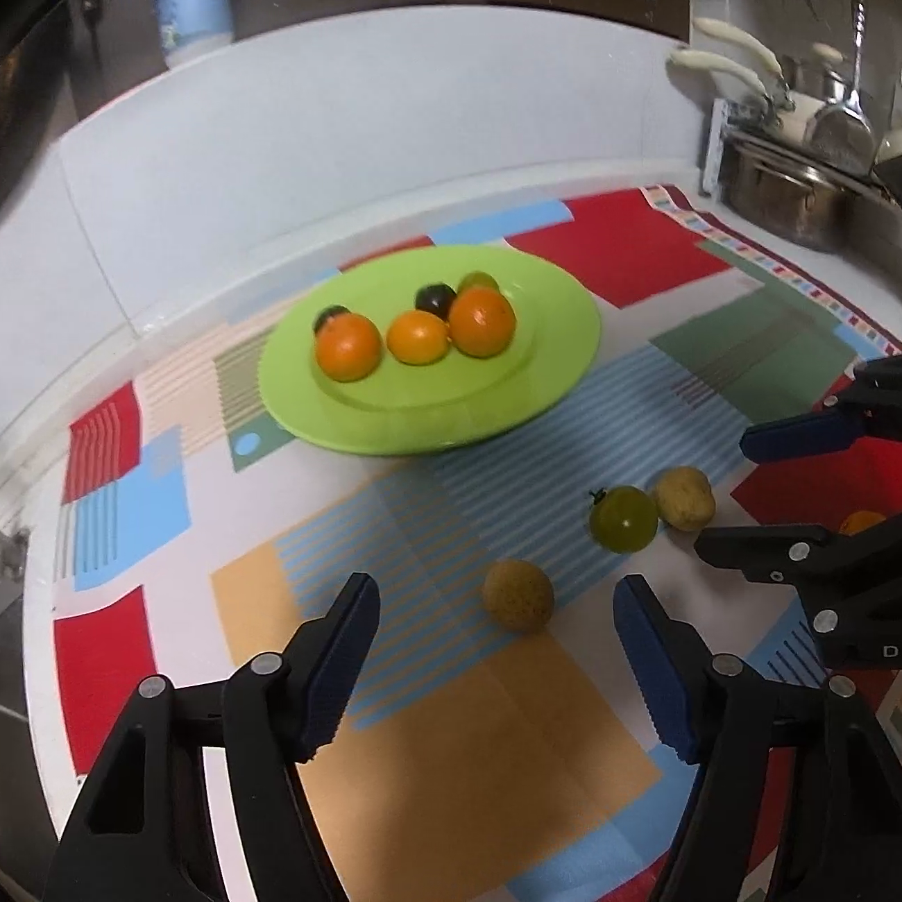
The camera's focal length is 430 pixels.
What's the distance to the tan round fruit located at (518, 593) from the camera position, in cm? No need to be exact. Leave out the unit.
15
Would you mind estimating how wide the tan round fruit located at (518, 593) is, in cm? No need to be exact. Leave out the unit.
3
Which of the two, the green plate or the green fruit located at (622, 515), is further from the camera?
green plate
